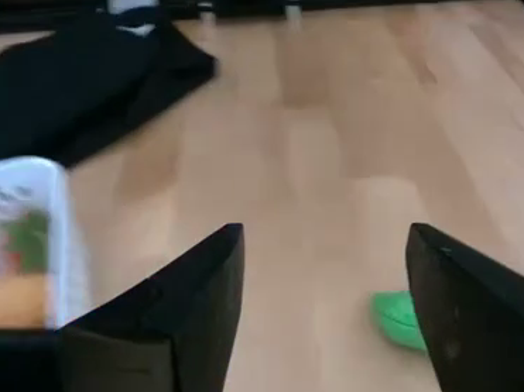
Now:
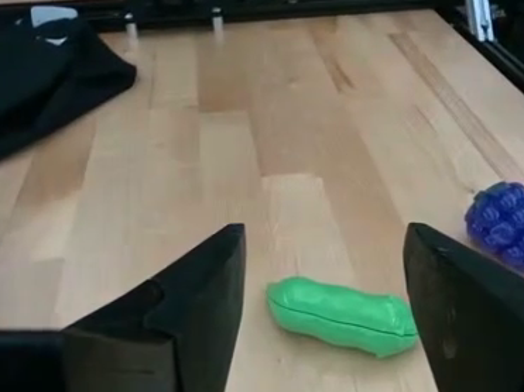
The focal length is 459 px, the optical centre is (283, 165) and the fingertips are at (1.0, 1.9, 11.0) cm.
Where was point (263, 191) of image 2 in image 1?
[356, 194]
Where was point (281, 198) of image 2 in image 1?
[374, 203]
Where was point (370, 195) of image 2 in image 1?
[466, 203]
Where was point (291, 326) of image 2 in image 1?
[403, 340]
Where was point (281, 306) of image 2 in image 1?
[391, 319]
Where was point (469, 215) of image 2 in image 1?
out of view
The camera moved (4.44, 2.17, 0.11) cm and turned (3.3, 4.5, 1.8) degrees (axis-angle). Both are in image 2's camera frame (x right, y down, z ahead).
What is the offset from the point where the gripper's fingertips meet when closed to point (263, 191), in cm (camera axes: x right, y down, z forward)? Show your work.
In image 1: (356, 194)
Lens distortion: small
With the camera's turn undone = (356, 194) rotated by (-3.3, -4.5, -1.8) degrees = (321, 219)
Disparity in x = 321 - 263 = 58 px
Pixels from centre = 321 - 283 = 38 px
Depth = (focal length · move right - pixels from centre · move ahead) / disparity = (459 · 4.44 - 38 · 0.11) / 58 = (2037.96 - 4.18) / 58 = 2033.78 / 58 = 35.1 cm
Right of the camera = (x - centre x) · depth / focal length = (263 - 283) · 35.1 / 459 = -1.5 cm
Down from the camera = (y - centre y) · depth / focal length = (191 - 165) · 35.1 / 459 = 2.0 cm
Offset = (right, down, depth) - fingertips = (-1.5, 2.0, 35.1) - (1.0, 1.9, 11.0) = (-2.5, 0.1, 24.1) cm
If I closed now, would that point be between the fingertips? no
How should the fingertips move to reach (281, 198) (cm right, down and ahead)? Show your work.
In image 1: (374, 203)
Lens distortion: small
With the camera's turn undone = (374, 203) rotated by (-3.3, -4.5, -1.8) degrees = (339, 227)
Disparity in x = 339 - 281 = 58 px
Pixels from centre = 339 - 283 = 56 px
Depth = (focal length · move right - pixels from centre · move ahead) / disparity = (459 · 4.44 - 56 · 0.11) / 58 = (2037.96 - 6.16) / 58 = 2031.8 / 58 = 35.0 cm
Right of the camera = (x - centre x) · depth / focal length = (281 - 283) · 35.0 / 459 = -0.2 cm
Down from the camera = (y - centre y) · depth / focal length = (198 - 165) · 35.0 / 459 = 2.5 cm
Offset = (right, down, depth) - fingertips = (-0.2, 2.5, 35.0) - (1.0, 1.9, 11.0) = (-1.2, 0.6, 24.0) cm
If I closed now, would that point be between the fingertips? no
